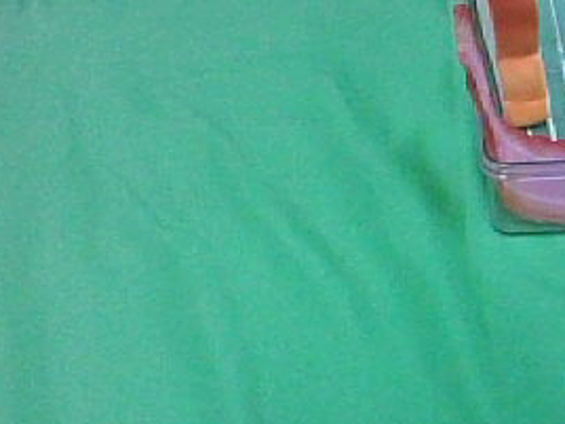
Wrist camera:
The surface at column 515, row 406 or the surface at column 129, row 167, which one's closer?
the surface at column 515, row 406

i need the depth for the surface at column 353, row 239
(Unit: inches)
18.1 in

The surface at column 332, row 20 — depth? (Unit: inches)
22.0 in

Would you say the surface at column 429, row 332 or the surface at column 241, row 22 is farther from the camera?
the surface at column 241, row 22

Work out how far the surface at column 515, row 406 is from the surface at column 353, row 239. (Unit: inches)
4.2 in

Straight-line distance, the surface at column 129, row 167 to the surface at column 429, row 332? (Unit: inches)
6.7 in

